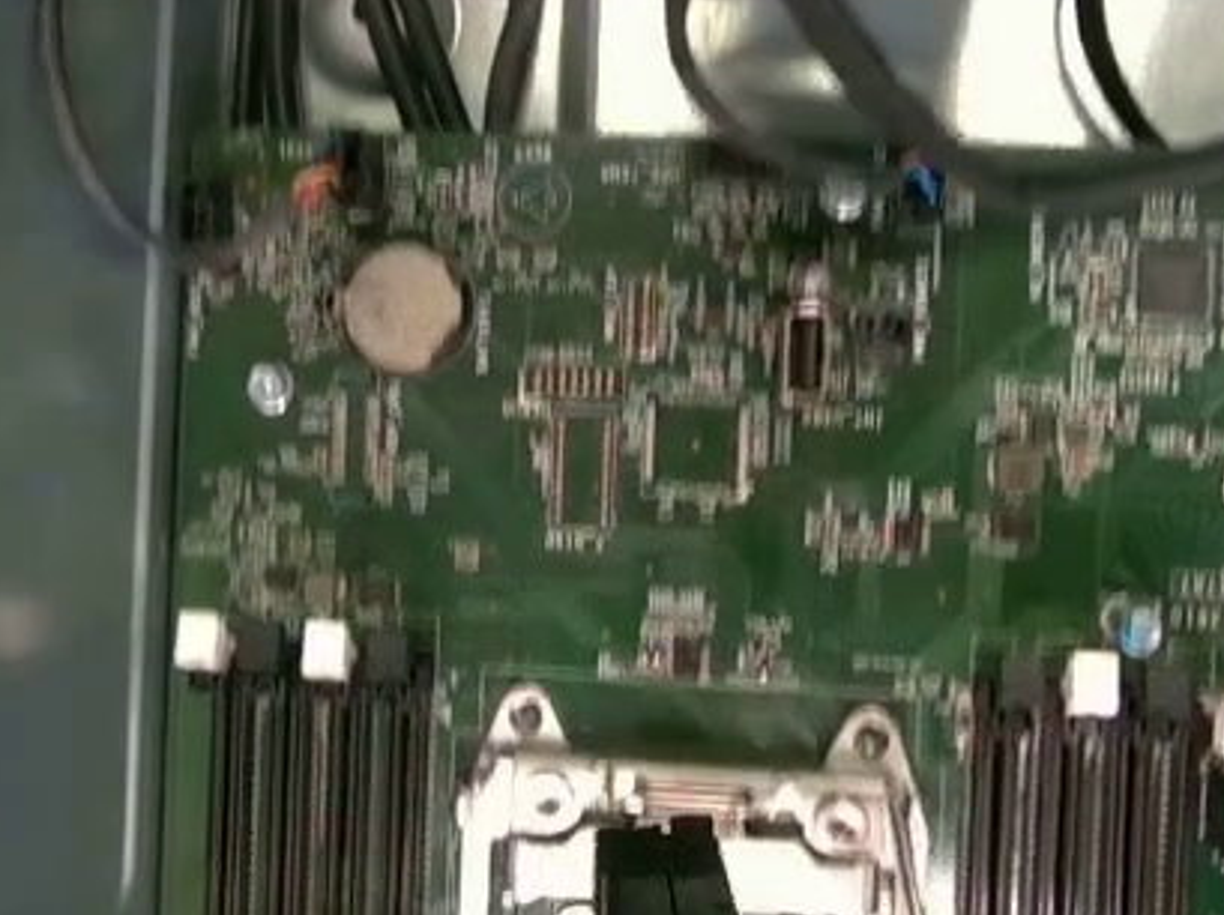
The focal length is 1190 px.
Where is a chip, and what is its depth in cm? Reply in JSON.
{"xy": [1174, 270], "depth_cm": 18.6}
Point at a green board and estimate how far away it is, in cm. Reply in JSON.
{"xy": [722, 453], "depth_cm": 19.4}
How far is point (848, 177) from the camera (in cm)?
19.1
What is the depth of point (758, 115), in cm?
20.5
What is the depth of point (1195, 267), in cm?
18.6
